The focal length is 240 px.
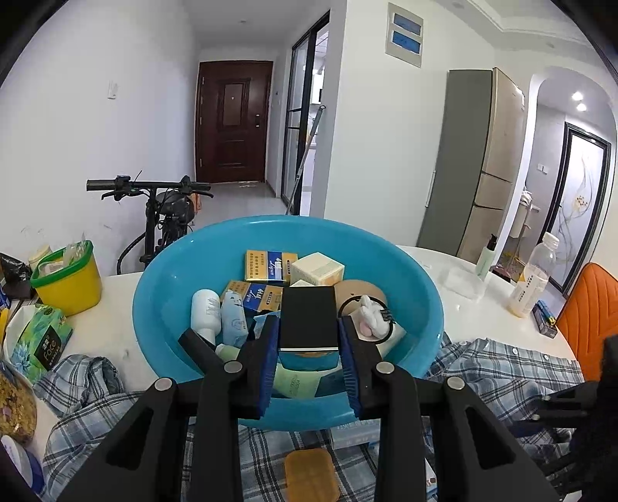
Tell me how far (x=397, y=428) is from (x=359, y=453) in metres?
0.186

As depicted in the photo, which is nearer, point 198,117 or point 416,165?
point 416,165

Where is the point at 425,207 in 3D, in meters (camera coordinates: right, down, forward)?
(0.993, -0.454, 1.825)

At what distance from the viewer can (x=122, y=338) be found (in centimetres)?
24.7

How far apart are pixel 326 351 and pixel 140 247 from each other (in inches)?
62.11

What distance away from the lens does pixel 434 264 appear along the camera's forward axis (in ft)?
1.684

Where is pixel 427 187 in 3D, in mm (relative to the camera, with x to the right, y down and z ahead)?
(980, -609, 1726)

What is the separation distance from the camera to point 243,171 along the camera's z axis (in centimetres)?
372.9

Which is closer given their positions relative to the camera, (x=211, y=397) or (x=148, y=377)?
(x=211, y=397)

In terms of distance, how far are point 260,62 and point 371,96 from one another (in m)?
2.892

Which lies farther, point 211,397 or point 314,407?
point 314,407

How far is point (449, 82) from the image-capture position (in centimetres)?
121.7

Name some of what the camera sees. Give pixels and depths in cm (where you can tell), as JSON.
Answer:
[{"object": "white bottle", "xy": [205, 312], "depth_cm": 26.6}, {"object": "orange chair", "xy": [591, 309]}, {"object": "drink bottle", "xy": [535, 276]}, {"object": "green tissue pack", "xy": [40, 343]}, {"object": "black flat box", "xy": [308, 318], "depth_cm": 12.0}, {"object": "blue plastic basin", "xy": [174, 278], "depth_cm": 26.2}]

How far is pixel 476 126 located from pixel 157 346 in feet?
6.339

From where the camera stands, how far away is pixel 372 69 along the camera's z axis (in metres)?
1.126

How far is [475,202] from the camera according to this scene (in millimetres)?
1346

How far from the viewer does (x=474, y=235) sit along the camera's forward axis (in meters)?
1.499

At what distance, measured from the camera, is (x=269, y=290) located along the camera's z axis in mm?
348
